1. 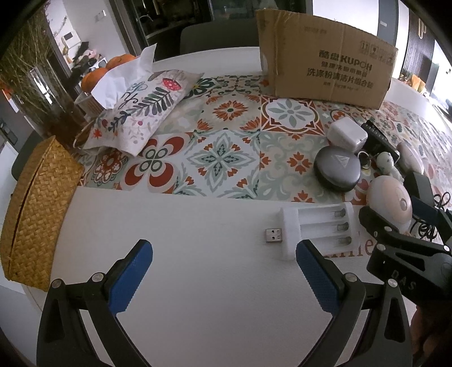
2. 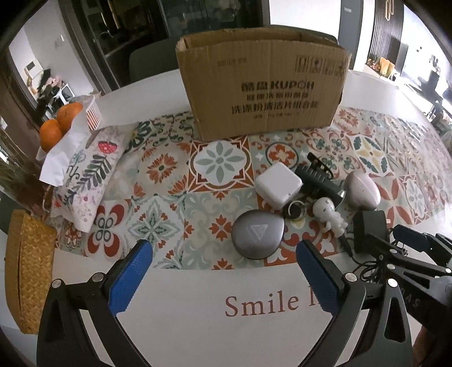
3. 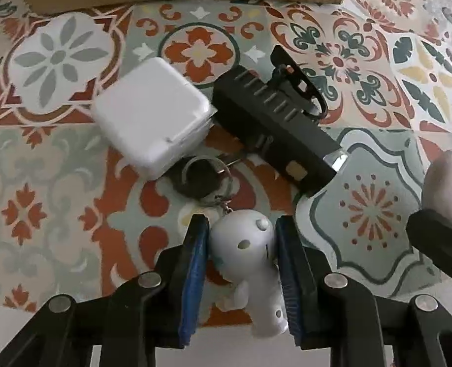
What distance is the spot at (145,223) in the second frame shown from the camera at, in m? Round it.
0.22 m

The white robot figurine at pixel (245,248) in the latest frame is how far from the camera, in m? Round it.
0.11 m

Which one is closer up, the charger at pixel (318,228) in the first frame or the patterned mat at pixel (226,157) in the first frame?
The charger

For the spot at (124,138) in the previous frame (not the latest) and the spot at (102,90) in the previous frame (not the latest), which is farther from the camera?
The spot at (102,90) in the previous frame (not the latest)

